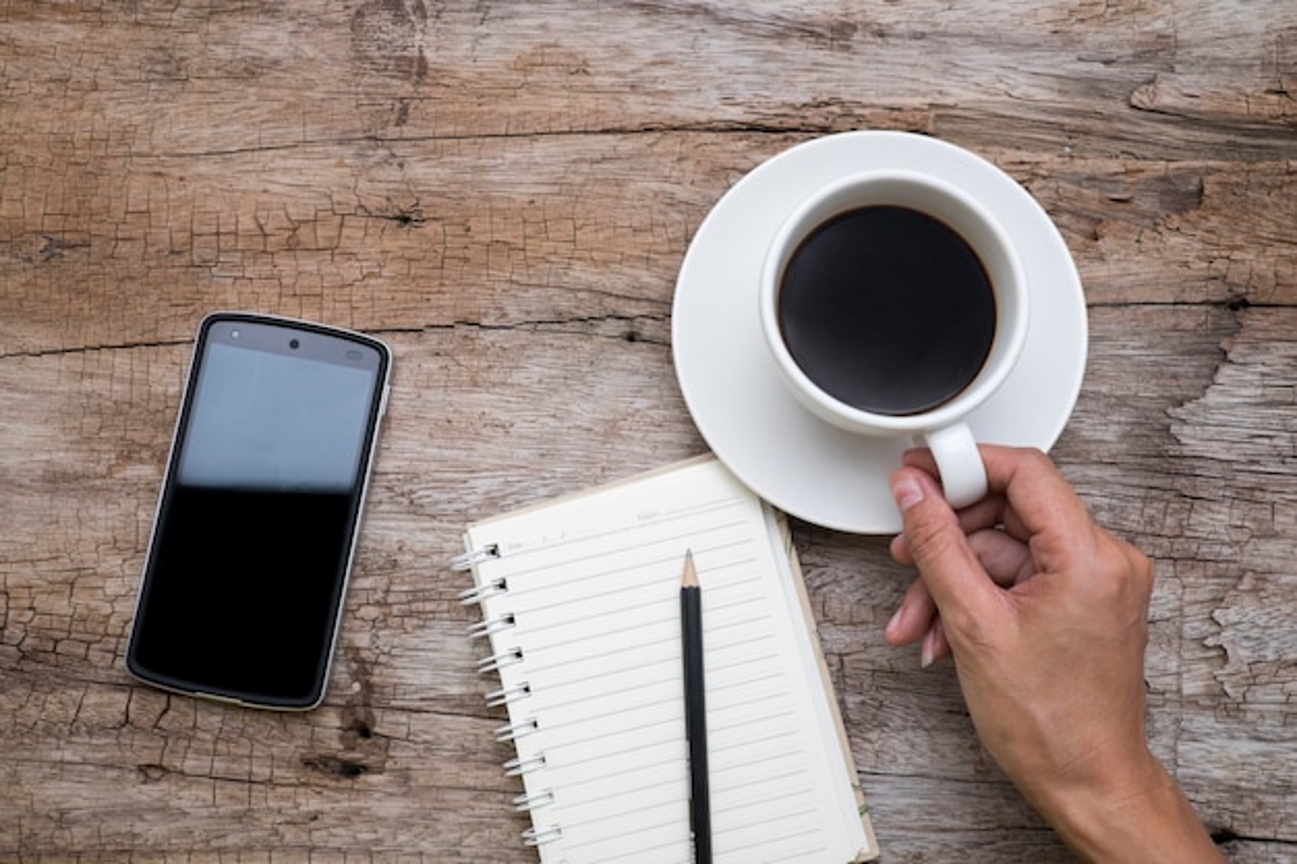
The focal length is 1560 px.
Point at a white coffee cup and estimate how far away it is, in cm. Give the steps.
Position in the image: (902, 293)
Opposite edges: (856, 177), (972, 500)
Apparent size = sqrt((972 - 856)**2 + (500 - 177)**2) = 343 px
Actual size ~ 11.2 cm
Distance = focal length * actual size / apparent size = 1560 * 11.2 / 343 = 50.9 cm
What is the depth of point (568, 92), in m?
0.587
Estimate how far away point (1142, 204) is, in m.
0.582
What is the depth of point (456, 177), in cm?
58.7
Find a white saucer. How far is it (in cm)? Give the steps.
Position in the image: (755, 382)
Opposite edges: (680, 382), (1074, 274)
Apparent size = sqrt((1074 - 680)**2 + (382 - 274)**2) = 409 px
Actual size ~ 14.3 cm
Distance = focal length * actual size / apparent size = 1560 * 14.3 / 409 = 54.5 cm
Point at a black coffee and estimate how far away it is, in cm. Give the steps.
Position in the image: (887, 309)
Opposite edges: (790, 260), (985, 359)
Apparent size = sqrt((985 - 790)**2 + (359 - 260)**2) = 219 px
Actual size ~ 7.4 cm
Distance = focal length * actual size / apparent size = 1560 * 7.4 / 219 = 52.7 cm
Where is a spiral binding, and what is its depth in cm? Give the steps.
Position in the image: (506, 693)
Opposite edges: (473, 550), (543, 844)
Apparent size = sqrt((543 - 473)**2 + (844 - 550)**2) = 302 px
Actual size ~ 11.1 cm
Distance = focal length * actual size / apparent size = 1560 * 11.1 / 302 = 57.3 cm
